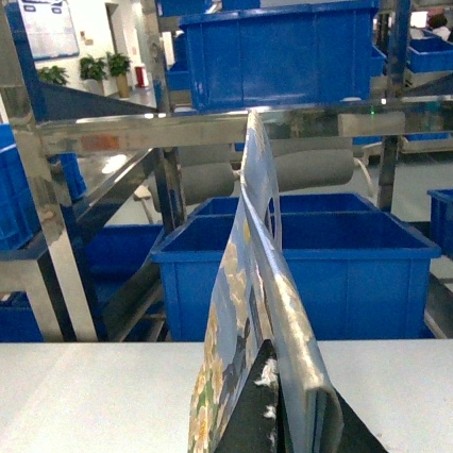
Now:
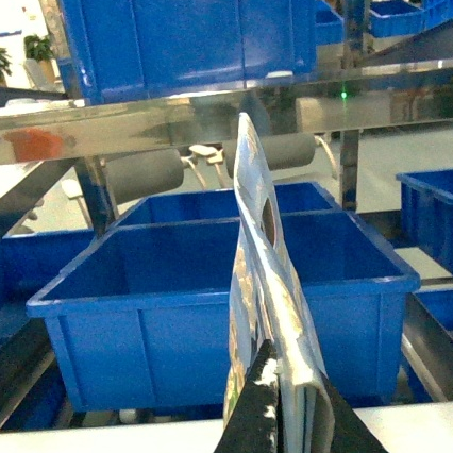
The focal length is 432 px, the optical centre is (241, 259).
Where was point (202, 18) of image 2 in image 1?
[289, 56]
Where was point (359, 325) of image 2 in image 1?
[394, 283]
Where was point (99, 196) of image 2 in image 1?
[174, 197]
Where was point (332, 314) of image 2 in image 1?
[374, 273]
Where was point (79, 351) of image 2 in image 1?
[182, 291]
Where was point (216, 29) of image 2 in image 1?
[298, 64]
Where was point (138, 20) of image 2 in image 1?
[243, 56]
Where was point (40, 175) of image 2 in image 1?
[137, 170]
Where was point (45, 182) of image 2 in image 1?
[139, 176]
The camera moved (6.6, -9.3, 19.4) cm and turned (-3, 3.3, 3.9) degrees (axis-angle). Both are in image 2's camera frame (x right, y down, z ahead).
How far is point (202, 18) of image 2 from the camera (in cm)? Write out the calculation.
Match in image 1: (289, 56)
Lens distortion: small
With the camera's turn undone = (289, 56) rotated by (3, -3.3, -3.9) degrees = (250, 26)
Parallax in x = 250 - 202 = 48 px
Pixels from centre = 250 - 241 = 9 px
Depth = (focal length · move right - pixels from centre · move ahead) / parallax = (432 · 6.6 - 9 · 19.4) / 48 = (2851.2 - 174.6) / 48 = 2676.6 / 48 = 55.8 cm
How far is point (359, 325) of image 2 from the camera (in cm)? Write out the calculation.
Match in image 1: (394, 283)
Lens distortion: small
With the camera's turn undone = (394, 283) rotated by (3, -3.3, -3.9) degrees = (367, 251)
Parallax in y = 251 - 325 = -74 px
Pixels from centre = 251 - 259 = -8 px
Depth = (focal length · move down - pixels from centre · move ahead) / parallax = (432 · (-9.3) - (-8) · 19.4) / (-74) = (-4017.6 - (-155.2)) / (-74) = -3862.4 / (-74) = 52.2 cm
